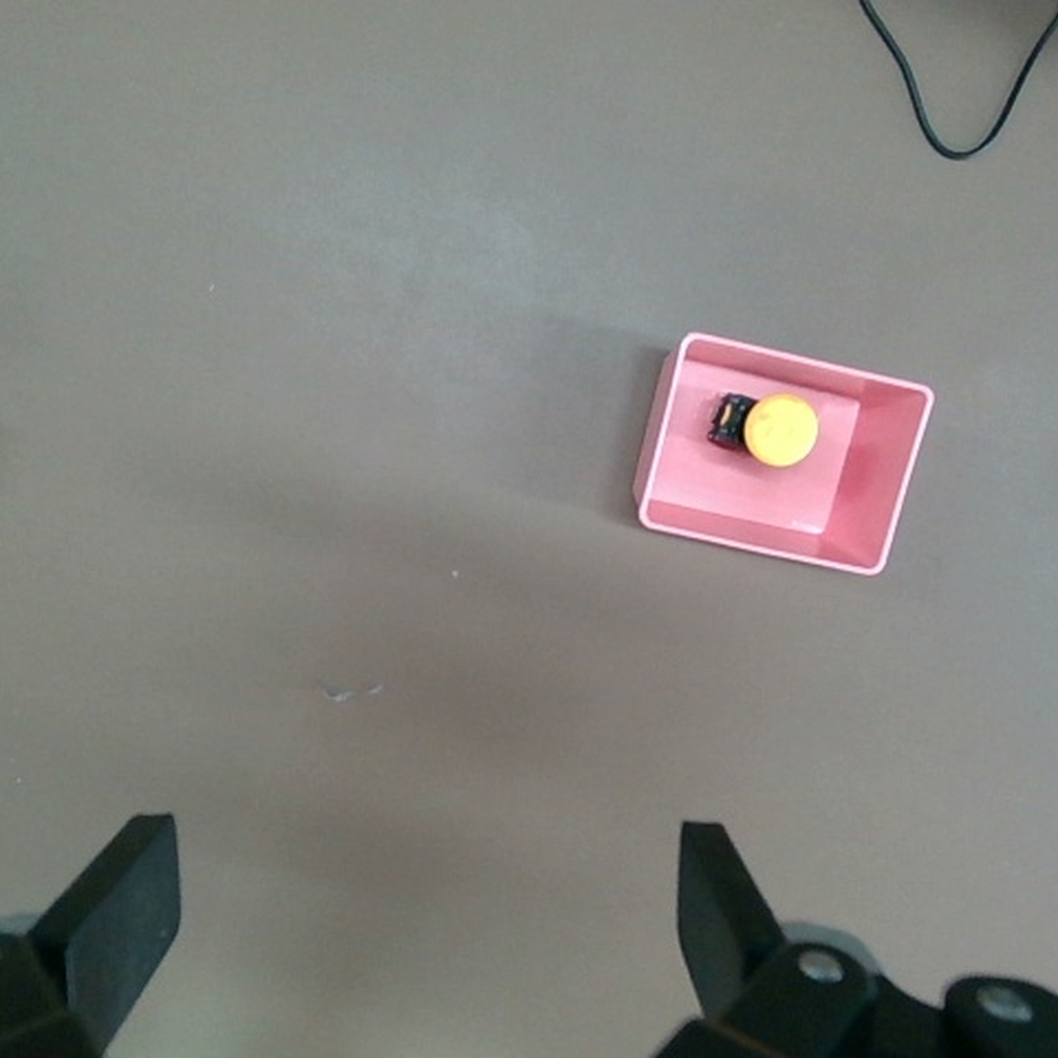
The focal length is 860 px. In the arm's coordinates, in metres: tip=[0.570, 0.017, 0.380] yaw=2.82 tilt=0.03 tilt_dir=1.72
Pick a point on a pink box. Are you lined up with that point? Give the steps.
Pink box: at (827, 508)
Spot straight below the gripper: (460, 537)
Error right in the picture ≈ 0.235 m
Error up in the picture ≈ 0.016 m
Picture right, in the arm's axes = (cos(yaw), sin(yaw)) = (cos(2.82), sin(2.82)) = (-0.949, 0.316)
Picture up, in the arm's axes = (-sin(yaw), cos(yaw)) = (-0.316, -0.949)
Move = error right * picture right + error up * picture up = 0.235 * (-0.949, 0.316) + 0.016 * (-0.316, -0.949) = (-0.228, 0.059) m
Goal = tip + move = (0.570, 0.017) + (-0.228, 0.059) = (0.342, 0.076) m
Length of the move = sqrt((-0.228)^2 + 0.059^2) = 0.236 m
Lined up (within 0.02 m)? 0.236 >= 0.02, so no
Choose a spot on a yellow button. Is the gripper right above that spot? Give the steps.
Yellow button: at (783, 428)
Spot straight below the gripper: (460, 537)
Error right in the picture ≈ 0.174 m
Error up in the picture ≈ 0.070 m
Picture right, in the arm's axes = (cos(yaw), sin(yaw)) = (cos(2.82), sin(2.82)) = (-0.949, 0.316)
Picture up, in the arm's axes = (-sin(yaw), cos(yaw)) = (-0.316, -0.949)
Move = error right * picture right + error up * picture up = 0.174 * (-0.949, 0.316) + 0.070 * (-0.316, -0.949) = (-0.187, -0.011) m
Goal = tip + move = (0.570, 0.017) + (-0.187, -0.011) = (0.383, 0.006) m
Length of the move = sqrt((-0.187)^2 + (-0.011)^2) = 0.187 m
Lined up (within 0.02 m)? 0.187 >= 0.02, so no
